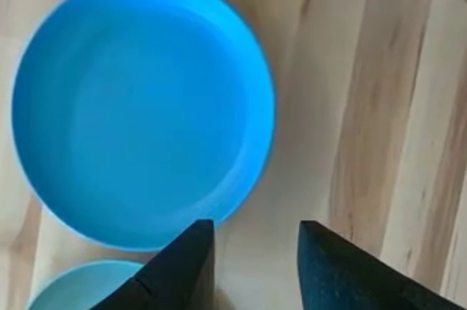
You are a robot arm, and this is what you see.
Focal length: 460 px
Q: How far is the blue plate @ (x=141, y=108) from where the fingertips are, in cm?
A: Approximately 26.4 cm.
